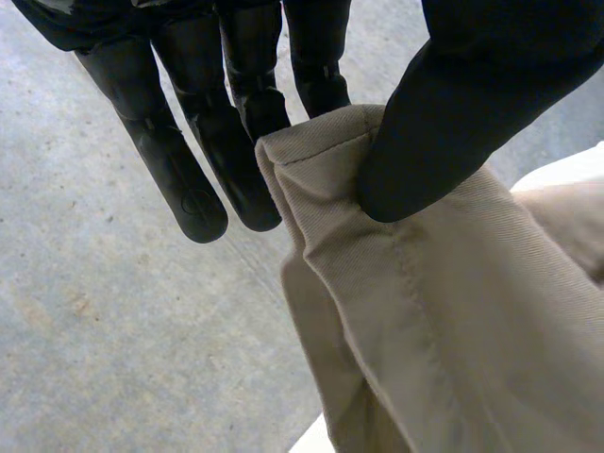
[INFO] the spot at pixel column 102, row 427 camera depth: 55.0 cm
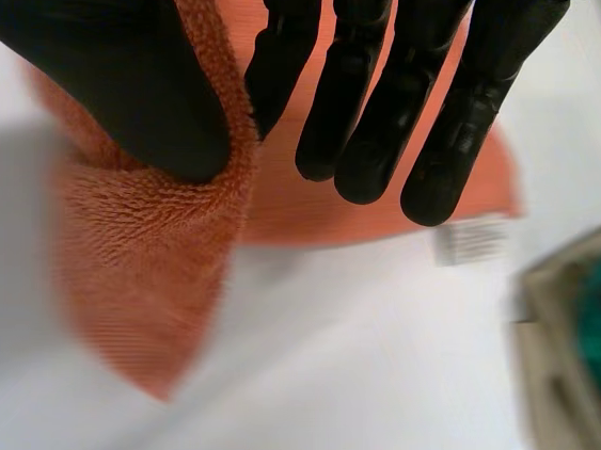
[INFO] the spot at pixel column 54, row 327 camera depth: 14.7 cm
